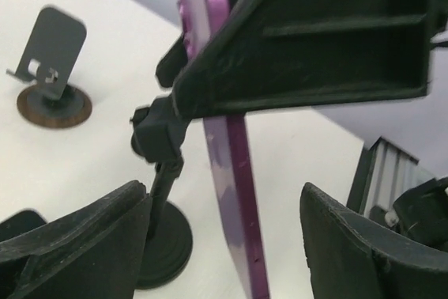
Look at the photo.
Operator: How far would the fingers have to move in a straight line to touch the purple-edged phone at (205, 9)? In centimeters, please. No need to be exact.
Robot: 7
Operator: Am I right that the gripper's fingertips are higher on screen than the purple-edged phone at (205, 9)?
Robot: no
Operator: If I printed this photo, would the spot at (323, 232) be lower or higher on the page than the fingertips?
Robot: lower
